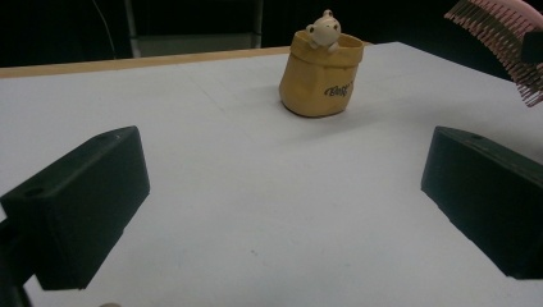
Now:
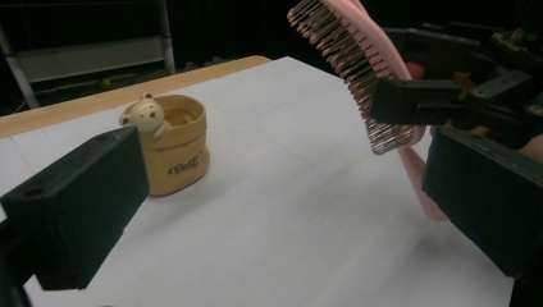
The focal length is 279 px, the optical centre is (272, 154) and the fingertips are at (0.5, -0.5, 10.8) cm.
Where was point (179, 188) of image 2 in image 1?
[325, 114]
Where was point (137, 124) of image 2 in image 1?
[319, 33]
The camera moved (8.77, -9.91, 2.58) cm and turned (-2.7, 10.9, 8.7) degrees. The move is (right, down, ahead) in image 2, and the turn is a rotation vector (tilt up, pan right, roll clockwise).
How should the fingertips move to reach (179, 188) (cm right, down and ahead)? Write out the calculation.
Match in image 1: (325, 114)
Lens distortion: small
With the camera's turn undone = (325, 114) rotated by (2.7, -10.9, -8.7) degrees = (264, 98)
Shift in y = 98 - 188 = -90 px
Pixels from centre = 98 - 154 = -56 px
Depth = (focal length * move down - pixels from centre * move ahead) / shift = (279 * (-9.91) - (-56) * 2.58) / (-90) = (-2764.89 - (-144.48)) / (-90) = -2620.41 / (-90) = 29.1 cm
Right of the camera = (x - centre x) * depth / focal length = (179 - 272) * 29.1 / 279 = -9.7 cm
Down from the camera = (y - centre y) * depth / focal length = (188 - 154) * 29.1 / 279 = 3.5 cm
Offset = (right, down, depth) - fingertips = (-9.7, 3.5, 29.1) - (0.5, -0.5, 10.8) = (-10.2, 4.0, 18.3) cm
Would the fingertips close on that exact spot? no
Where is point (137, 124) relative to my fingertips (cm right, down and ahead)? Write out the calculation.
Match in image 1: (319, 33)
Lens distortion: small
With the camera's turn undone = (319, 33) rotated by (2.7, -10.9, -8.7) degrees = (246, 16)
Shift in x = 246 - 137 = 109 px
Pixels from centre = 246 - 272 = -26 px
Depth = (focal length * move right - pixels from centre * move ahead) / shift = (279 * 8.77 - (-26) * 2.58) / 109 = (2446.83 - (-67.08)) / 109 = 2513.91 / 109 = 23.1 cm
Right of the camera = (x - centre x) * depth / focal length = (137 - 272) * 23.1 / 279 = -11.2 cm
Down from the camera = (y - centre y) * depth / focal length = (124 - 154) * 23.1 / 279 = -2.5 cm
Offset = (right, down, depth) - fingertips = (-11.2, -2.5, 23.1) - (0.5, -0.5, 10.8) = (-11.7, -2.0, 12.3) cm
Would the fingertips close on that exact spot? no
